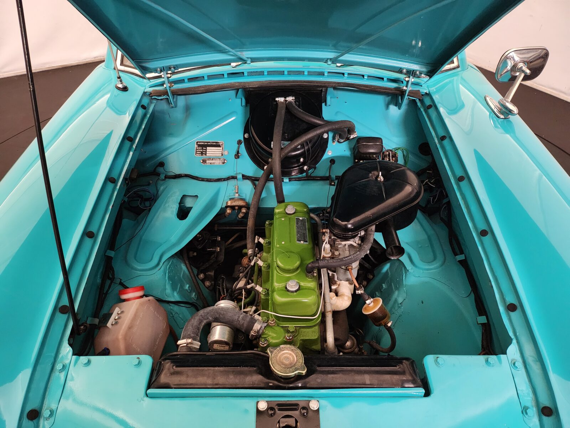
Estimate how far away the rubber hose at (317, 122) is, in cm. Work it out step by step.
Edges: (286, 102), (348, 139)
True size ≈ 21.9 cm
Size in the image = √((348 - 286)² + (139 - 102)²) = 72 px
Focal length ≈ 400 px
Distance = focal length × true size / size in the image = 400 × 21.9 / 72 = 121.7 cm
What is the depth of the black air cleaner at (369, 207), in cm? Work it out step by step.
Edges: (376, 159), (347, 239)
True size ≈ 21.2 cm
Size in the image = √((376 - 347)² + (239 - 159)²) = 85 px
Distance = focal length × true size / size in the image = 400 × 21.2 / 85 = 99.8 cm
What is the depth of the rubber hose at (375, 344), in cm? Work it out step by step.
Edges: (366, 343), (390, 322)
True size ≈ 7.9 cm
Size in the image = √((390 - 366)² + (343 - 322)²) = 32 px
Distance = focal length × true size / size in the image = 400 × 7.9 / 32 = 98.8 cm
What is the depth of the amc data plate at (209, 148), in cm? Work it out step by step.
Edges: (195, 148), (223, 149)
True size ≈ 9.2 cm
Size in the image = √((223 - 195)² + (149 - 148)²) = 28 px
Distance = focal length × true size / size in the image = 400 × 9.2 / 28 = 131.4 cm
